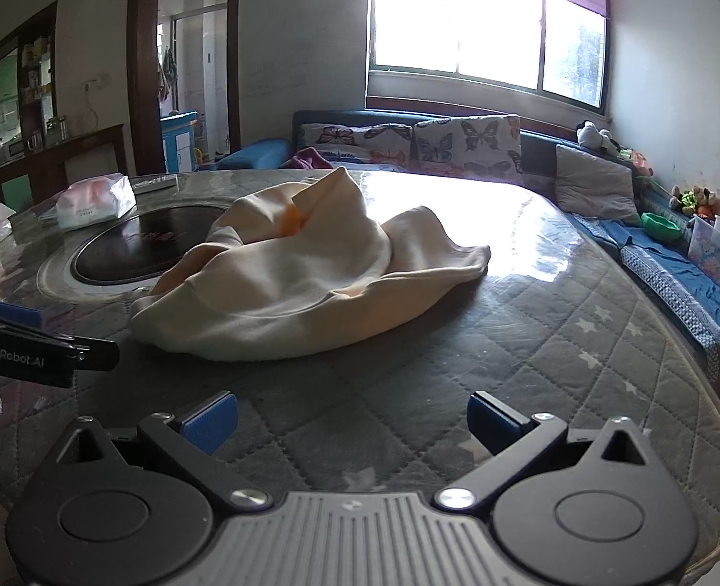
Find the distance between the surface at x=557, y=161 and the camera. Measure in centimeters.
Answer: 178.8 cm
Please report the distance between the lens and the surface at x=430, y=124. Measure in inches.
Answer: 69.0 in
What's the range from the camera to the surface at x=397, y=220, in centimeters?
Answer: 28.7 cm
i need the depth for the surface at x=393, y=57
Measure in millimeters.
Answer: 2354 mm
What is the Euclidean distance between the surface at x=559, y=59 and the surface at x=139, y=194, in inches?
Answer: 125.6 in
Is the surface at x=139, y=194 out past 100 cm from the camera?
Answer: nope
